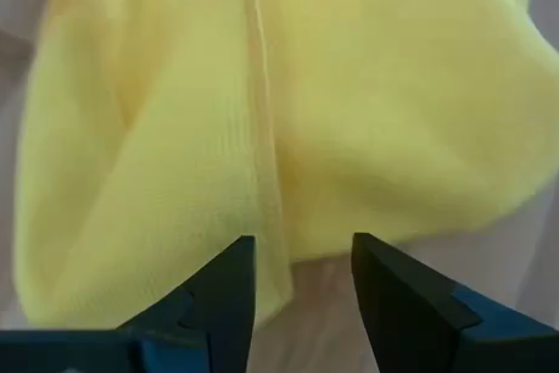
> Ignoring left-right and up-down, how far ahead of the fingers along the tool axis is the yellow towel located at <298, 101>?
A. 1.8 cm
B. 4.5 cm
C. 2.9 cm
C
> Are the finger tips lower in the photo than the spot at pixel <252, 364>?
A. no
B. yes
A
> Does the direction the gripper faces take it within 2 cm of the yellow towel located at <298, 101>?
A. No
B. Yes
A
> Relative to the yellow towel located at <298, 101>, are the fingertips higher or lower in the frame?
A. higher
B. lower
B
